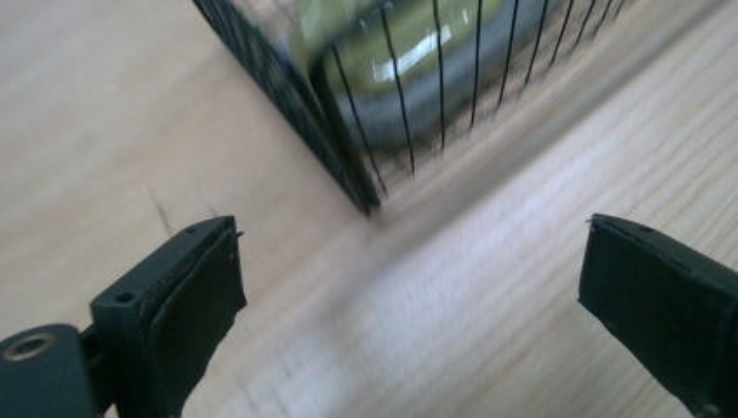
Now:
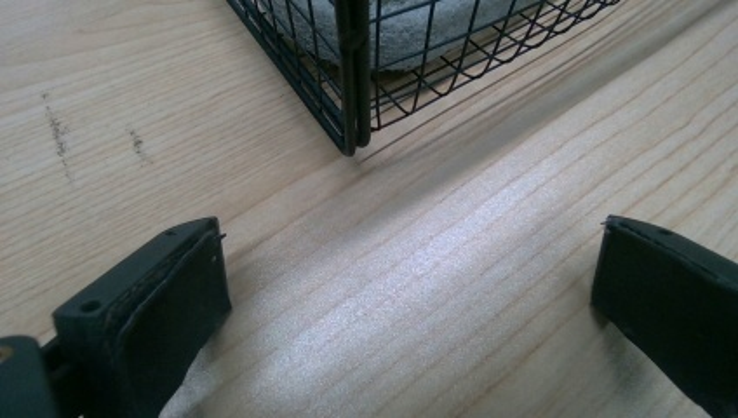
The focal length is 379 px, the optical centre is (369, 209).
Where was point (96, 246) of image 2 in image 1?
hidden
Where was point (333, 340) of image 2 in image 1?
[369, 358]
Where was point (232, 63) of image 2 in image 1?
[275, 143]
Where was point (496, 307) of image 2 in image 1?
[490, 325]
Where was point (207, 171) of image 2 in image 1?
[268, 236]
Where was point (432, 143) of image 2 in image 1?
[435, 193]
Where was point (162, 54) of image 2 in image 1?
[224, 142]
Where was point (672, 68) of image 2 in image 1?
[650, 92]
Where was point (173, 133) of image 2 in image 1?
[240, 207]
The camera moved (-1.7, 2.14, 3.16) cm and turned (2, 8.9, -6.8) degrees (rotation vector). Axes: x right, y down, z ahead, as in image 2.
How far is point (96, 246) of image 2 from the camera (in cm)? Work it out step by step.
Match in image 1: hidden, so can't triangulate
Depth by eye ≈ 10.4 cm
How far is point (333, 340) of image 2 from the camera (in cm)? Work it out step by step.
Match in image 1: (369, 358)
Lens distortion: small
Without the rotation = (369, 358) rotated by (-2, -8.9, 6.8) degrees = (290, 371)
Shift in x = 290 − 333 = -43 px
Pixels from centre = 290 − 369 = -79 px
Depth = (focal length × move right − pixels from centre × move ahead) / shift = (379 × (-1.7) − (-79) × 3.16) / (-43) = (-644.3 − (-249.64)) / (-43) = -394.66 / (-43) = 9.2 cm
